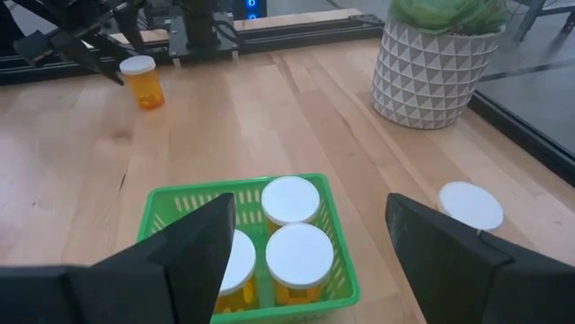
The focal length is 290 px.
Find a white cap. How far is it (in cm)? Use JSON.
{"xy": [300, 247], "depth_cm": 19.3}
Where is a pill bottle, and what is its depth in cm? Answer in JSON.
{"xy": [138, 66], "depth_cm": 39.7}
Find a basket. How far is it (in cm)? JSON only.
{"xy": [172, 201], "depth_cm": 25.0}
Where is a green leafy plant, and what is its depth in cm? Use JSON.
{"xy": [460, 17], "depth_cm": 30.1}
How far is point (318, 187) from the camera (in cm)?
25.8
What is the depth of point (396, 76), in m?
0.362
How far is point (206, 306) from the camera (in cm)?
7.7
